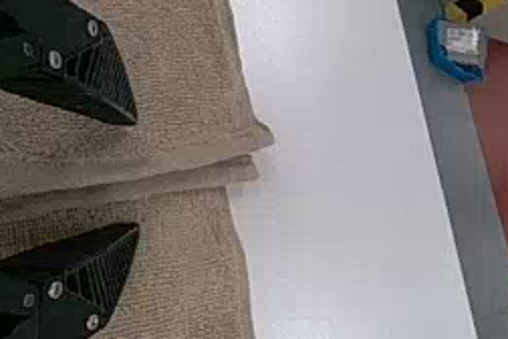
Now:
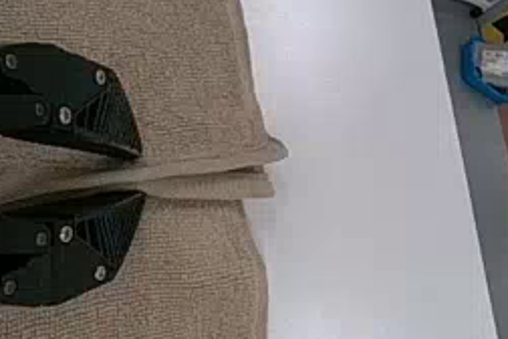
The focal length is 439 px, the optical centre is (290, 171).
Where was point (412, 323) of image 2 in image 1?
[373, 257]
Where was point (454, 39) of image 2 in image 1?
[418, 18]
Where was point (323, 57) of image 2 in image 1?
out of view
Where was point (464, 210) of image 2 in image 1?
[423, 150]
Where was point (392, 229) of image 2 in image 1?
[349, 164]
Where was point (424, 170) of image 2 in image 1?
[381, 109]
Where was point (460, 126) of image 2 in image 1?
[428, 104]
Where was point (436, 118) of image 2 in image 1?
[391, 59]
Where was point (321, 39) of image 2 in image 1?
out of view
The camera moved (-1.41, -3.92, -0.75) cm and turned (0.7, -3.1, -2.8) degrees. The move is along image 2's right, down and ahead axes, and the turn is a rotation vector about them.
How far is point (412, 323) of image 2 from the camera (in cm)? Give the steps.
In image 1: (373, 257)
Lens distortion: small
Without the rotation = (373, 257) rotated by (-0.7, 3.1, 2.8) degrees = (394, 268)
Disparity in y = 268 - 323 = -55 px
Pixels from centre = 268 - 171 = 97 px
Depth = (focal length * move down - pixels from centre * move ahead) / disparity = (439 * (-3.92) - 97 * (-0.75)) / (-55) = (-1720.88 - (-72.75)) / (-55) = -1648.13 / (-55) = 30.0 cm
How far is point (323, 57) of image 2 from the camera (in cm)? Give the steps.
In image 1: out of view, so can't triangulate
Depth by eye: about 31.4 cm
